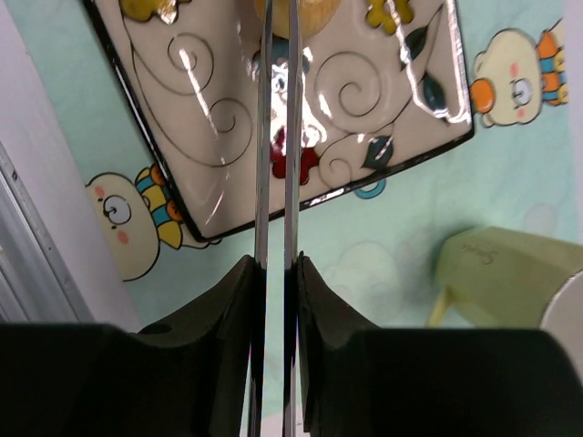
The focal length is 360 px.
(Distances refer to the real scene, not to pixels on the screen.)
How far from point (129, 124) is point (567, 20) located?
0.325m

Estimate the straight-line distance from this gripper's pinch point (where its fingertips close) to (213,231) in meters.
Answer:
0.094

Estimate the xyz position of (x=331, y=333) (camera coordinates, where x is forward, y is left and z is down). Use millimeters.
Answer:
(71, -8, 22)

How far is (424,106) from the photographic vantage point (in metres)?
0.245

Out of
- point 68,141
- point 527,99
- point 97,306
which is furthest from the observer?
point 527,99

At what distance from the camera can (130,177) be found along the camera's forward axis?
9.06 inches

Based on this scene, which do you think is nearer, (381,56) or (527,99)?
(381,56)

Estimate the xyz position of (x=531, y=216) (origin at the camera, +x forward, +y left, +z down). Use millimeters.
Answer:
(299, -203, -7)

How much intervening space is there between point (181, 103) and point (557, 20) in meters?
0.281

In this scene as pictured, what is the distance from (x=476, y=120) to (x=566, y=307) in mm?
149

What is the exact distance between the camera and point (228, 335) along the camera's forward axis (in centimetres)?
7.4

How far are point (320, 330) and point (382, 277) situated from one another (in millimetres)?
221

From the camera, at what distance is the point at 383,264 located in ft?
0.922

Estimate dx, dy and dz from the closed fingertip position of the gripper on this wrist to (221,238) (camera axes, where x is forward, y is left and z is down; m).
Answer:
(0.085, 0.040, -0.007)

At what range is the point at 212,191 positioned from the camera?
0.229 metres

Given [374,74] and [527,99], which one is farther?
[527,99]

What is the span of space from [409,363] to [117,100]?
0.781 feet

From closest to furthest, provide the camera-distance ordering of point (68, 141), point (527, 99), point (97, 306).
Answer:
point (68, 141) < point (97, 306) < point (527, 99)

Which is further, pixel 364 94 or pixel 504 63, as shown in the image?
pixel 504 63

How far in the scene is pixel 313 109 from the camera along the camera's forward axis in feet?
0.772

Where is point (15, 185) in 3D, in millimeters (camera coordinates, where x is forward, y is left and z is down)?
(218, 171, -24)

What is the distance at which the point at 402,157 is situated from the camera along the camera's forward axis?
246mm

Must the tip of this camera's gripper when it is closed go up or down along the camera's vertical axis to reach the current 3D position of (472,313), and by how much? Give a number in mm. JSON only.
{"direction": "down", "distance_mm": 43}

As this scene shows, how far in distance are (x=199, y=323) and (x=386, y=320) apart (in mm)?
242

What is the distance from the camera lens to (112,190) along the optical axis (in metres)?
0.230

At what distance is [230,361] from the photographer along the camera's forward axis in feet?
0.253

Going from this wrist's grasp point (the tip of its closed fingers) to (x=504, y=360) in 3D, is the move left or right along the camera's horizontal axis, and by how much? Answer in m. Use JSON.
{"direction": "right", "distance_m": 0.026}
